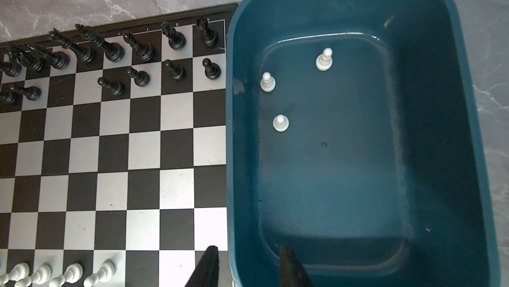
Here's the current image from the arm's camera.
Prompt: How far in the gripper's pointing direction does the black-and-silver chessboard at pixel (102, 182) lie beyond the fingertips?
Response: 11.7 cm

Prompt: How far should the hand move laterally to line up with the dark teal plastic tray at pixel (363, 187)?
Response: Right: 10.9 cm

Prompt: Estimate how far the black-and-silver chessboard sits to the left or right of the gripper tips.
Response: Left: 15.1 cm

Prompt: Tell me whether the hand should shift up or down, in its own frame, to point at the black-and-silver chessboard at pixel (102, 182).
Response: Down

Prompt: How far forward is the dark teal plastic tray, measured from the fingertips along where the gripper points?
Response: 9.4 cm

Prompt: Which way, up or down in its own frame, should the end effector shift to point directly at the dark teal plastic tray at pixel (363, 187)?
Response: Down

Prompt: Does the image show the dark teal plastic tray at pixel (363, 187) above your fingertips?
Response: Yes

